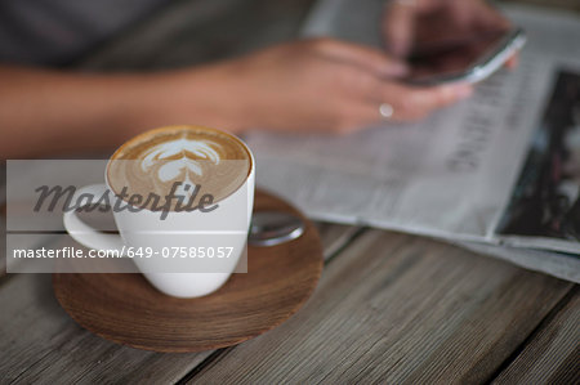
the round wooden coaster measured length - 14 cm
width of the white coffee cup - 9 cm
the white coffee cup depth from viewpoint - 44 cm
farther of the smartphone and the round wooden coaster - the smartphone
